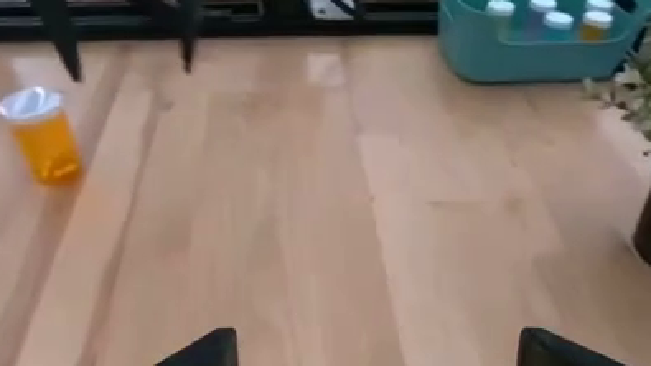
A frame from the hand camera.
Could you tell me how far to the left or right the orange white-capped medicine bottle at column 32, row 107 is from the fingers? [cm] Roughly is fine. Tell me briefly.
Something like 23 cm to the left.
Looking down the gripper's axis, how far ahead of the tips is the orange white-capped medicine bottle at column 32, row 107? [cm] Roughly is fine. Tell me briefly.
31 cm or so.
